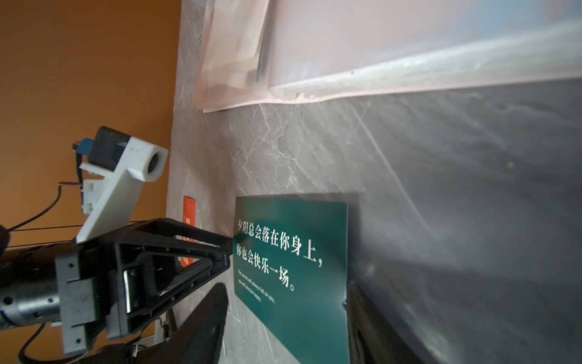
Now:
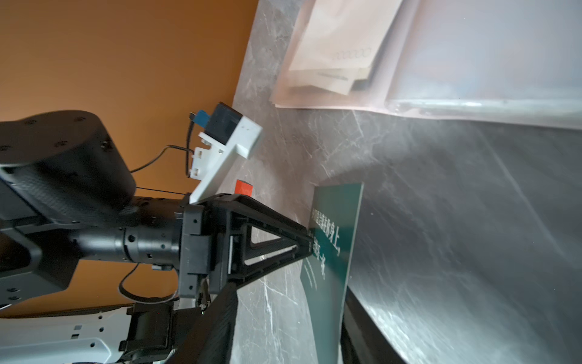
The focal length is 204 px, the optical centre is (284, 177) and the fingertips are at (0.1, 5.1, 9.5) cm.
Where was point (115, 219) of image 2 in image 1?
out of view
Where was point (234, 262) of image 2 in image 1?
[136, 298]
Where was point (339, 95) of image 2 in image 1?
[239, 89]
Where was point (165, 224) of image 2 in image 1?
[50, 274]
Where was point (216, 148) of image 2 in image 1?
[106, 177]
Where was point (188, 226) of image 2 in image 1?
[63, 272]
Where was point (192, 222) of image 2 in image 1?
[67, 267]
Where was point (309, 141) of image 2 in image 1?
[231, 143]
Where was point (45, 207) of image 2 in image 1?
out of view
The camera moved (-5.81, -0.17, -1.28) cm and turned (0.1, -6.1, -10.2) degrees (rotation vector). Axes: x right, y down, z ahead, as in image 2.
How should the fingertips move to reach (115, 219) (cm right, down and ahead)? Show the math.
In image 1: out of view, so can't triangulate
Depth ≈ 15.6 cm
Right of the camera ≈ -13.0 cm
Down from the camera ≈ 3.0 cm
From the fingertips = (right, down, depth) - fingertips = (-13.0, 3.0, 15.6) - (0.1, 5.1, 9.5) = (-13.1, -2.1, 6.1) cm
If I closed now, would that point be between the fingertips? no
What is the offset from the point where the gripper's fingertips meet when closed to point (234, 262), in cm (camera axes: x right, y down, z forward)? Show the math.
In image 1: (136, 298)
Lens distortion: small
Corrected for the turn = (136, 298) rotated by (-0.1, 6.1, 10.2) degrees = (149, 266)
Parallax in x = 149 - 234 = -85 px
Pixels from centre = 149 - 284 = -135 px
Depth = (focal length · move right - pixels from centre · move ahead) / parallax = (204 · (-5.81) - (-135) · (-1.28)) / (-85) = (-1185.24 - 172.8) / (-85) = -1358.04 / (-85) = 16.0 cm
Right of the camera ≈ -3.9 cm
Down from the camera ≈ 6.2 cm
From the fingertips = (right, down, depth) - fingertips = (-3.9, 6.2, 16.0) - (0.1, 5.1, 9.5) = (-4.0, 1.1, 6.5) cm
If I closed now, would that point be between the fingertips? no
